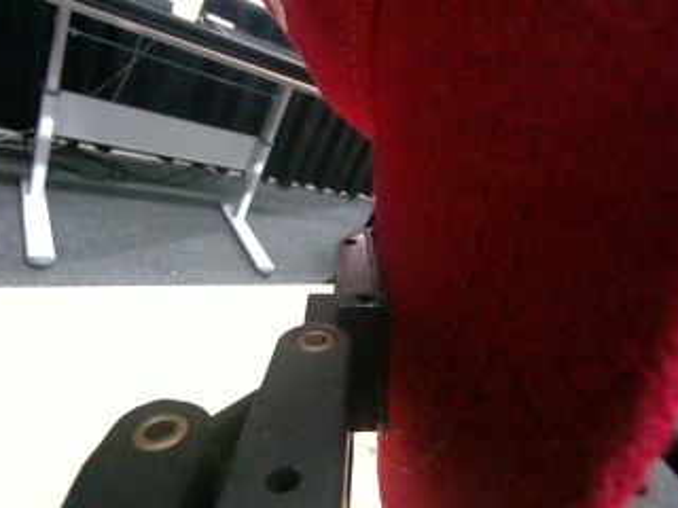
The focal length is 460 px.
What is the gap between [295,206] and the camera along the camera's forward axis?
2.342 metres

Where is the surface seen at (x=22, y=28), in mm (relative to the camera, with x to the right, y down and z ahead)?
(-1038, -741, 1518)

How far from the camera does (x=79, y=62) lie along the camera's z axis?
1545 millimetres

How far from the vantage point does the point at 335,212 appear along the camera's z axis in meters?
2.504

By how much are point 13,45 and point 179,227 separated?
31.06 inches

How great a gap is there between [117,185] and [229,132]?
497 millimetres

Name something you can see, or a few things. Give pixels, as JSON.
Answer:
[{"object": "red cap fabric", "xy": [558, 236]}]

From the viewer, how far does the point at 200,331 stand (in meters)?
0.477

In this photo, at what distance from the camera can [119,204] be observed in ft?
5.538

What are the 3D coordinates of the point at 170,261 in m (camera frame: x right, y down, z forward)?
(-0.554, 0.024, 1.527)

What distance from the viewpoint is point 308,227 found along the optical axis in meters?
2.196

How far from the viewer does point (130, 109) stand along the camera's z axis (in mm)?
1500

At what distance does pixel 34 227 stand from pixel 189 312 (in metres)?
1.124

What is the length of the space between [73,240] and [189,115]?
2.305 feet

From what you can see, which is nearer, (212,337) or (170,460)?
(170,460)

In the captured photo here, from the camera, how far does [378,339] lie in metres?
0.086

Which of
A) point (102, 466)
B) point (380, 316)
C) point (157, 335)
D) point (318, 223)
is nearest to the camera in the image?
point (102, 466)

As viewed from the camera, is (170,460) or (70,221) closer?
(170,460)
